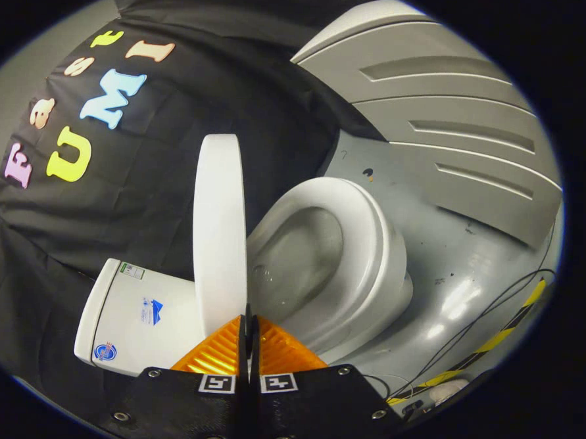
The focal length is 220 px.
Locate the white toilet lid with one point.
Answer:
(219, 232)

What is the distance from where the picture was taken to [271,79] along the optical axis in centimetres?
91.1

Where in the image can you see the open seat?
(375,245)

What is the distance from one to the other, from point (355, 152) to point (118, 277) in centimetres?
117.6

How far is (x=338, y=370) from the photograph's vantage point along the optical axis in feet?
0.210

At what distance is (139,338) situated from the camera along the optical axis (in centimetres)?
29.5

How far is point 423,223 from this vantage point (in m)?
0.602

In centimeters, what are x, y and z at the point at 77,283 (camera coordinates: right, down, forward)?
(-114.1, 39.7, 66.5)

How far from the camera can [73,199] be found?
66.3cm

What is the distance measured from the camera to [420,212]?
630 millimetres

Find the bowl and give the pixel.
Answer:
(302, 258)

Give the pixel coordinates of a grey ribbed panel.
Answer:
(450, 120)

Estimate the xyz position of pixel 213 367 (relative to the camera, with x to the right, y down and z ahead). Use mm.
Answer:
(-32, 77, 70)

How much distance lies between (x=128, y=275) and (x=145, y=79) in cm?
106.7

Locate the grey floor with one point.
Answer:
(457, 271)

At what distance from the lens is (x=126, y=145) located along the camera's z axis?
0.739 meters

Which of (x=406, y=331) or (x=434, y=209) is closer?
(x=406, y=331)

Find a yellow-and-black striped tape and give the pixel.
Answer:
[508,328]

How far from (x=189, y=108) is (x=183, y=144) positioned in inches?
8.72

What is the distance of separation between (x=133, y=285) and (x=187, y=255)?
61.5cm

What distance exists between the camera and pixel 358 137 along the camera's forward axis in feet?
3.636

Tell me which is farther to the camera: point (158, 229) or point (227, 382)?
point (158, 229)

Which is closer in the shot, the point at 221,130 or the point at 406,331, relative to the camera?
the point at 406,331
